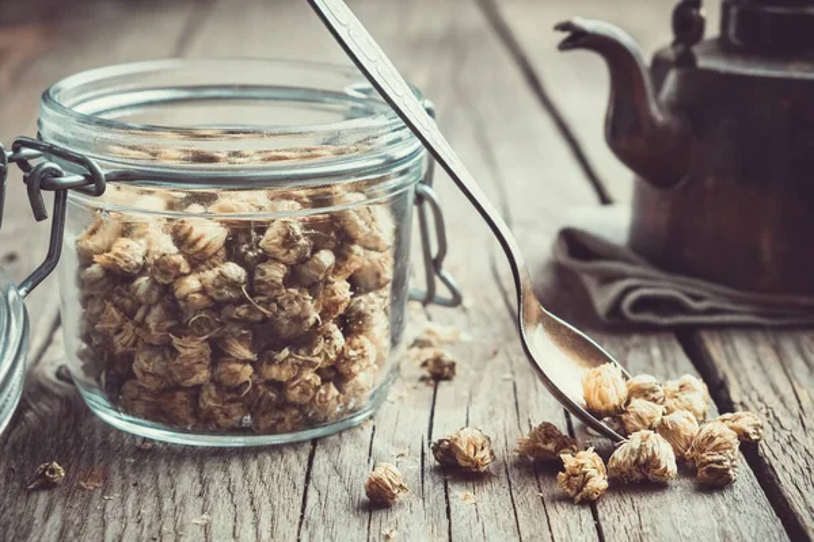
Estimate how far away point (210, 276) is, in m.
0.508
